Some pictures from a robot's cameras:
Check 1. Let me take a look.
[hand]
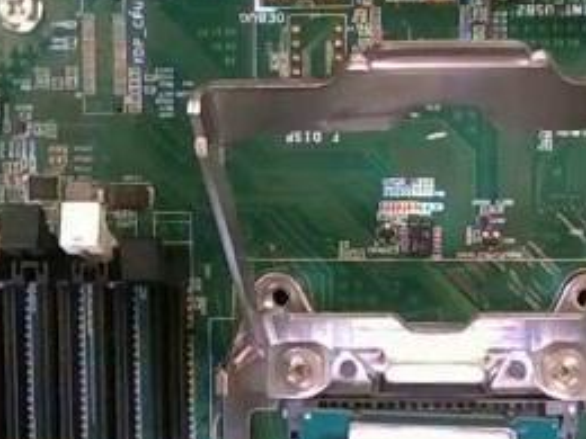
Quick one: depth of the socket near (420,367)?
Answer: about 154mm
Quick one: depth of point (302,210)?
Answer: about 164mm
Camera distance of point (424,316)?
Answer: about 160mm
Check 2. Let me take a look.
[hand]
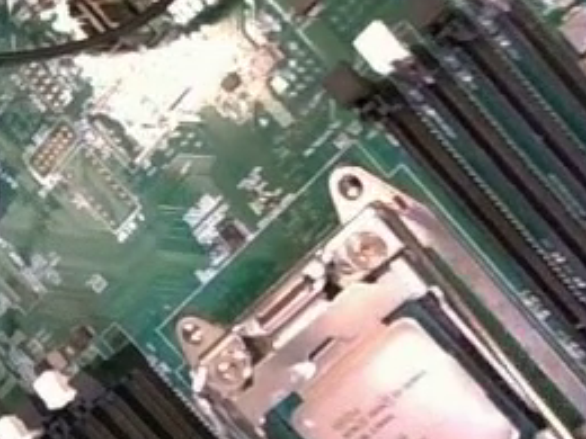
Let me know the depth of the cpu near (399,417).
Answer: about 199mm
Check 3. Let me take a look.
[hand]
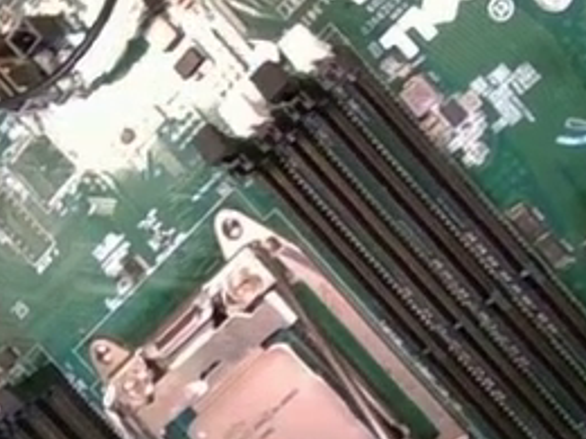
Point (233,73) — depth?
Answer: about 217mm
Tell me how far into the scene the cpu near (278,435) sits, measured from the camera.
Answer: about 228mm
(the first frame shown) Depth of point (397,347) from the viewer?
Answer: about 155mm
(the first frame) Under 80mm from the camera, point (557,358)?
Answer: no
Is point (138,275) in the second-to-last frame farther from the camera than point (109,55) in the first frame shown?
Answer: yes
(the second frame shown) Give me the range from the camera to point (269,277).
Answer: about 211mm
